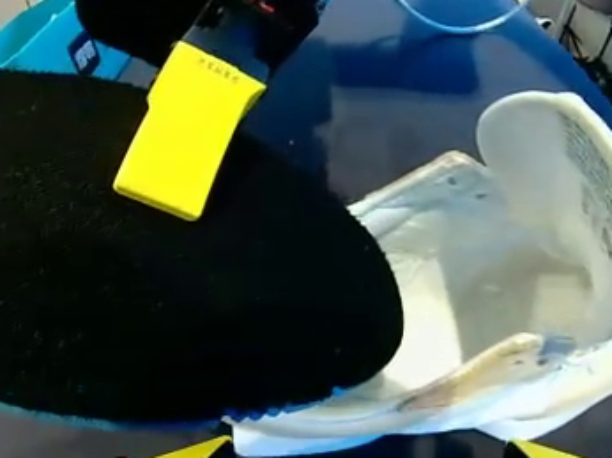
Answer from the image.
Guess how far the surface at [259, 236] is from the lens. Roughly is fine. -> 0.09 metres
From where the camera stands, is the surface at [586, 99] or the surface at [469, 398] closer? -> the surface at [469, 398]
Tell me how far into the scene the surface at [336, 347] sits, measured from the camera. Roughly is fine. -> 0.08 metres
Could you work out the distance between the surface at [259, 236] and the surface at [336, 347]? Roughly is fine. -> 0.03 metres
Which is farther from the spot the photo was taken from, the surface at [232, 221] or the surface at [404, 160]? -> the surface at [404, 160]
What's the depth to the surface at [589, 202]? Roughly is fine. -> 0.09 metres
